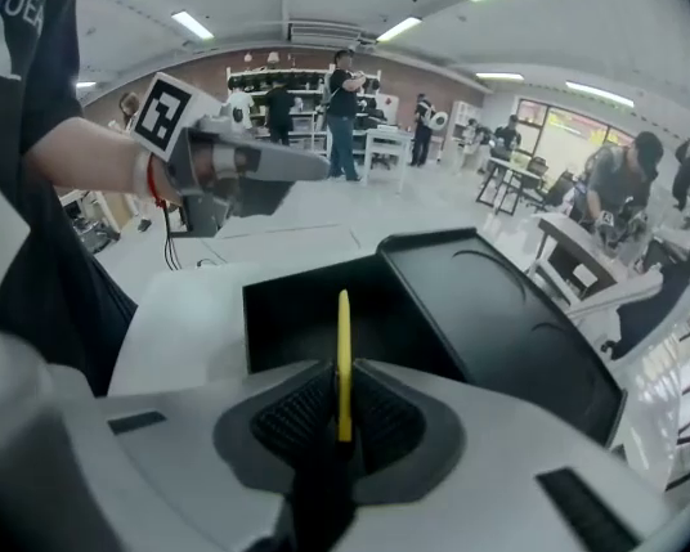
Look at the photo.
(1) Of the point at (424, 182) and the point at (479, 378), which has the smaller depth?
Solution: point at (479, 378)
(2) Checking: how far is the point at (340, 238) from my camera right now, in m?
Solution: 1.82
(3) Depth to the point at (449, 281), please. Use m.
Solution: 0.16
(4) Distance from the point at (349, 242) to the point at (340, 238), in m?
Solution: 0.10
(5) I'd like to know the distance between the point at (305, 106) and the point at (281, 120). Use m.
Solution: 0.73
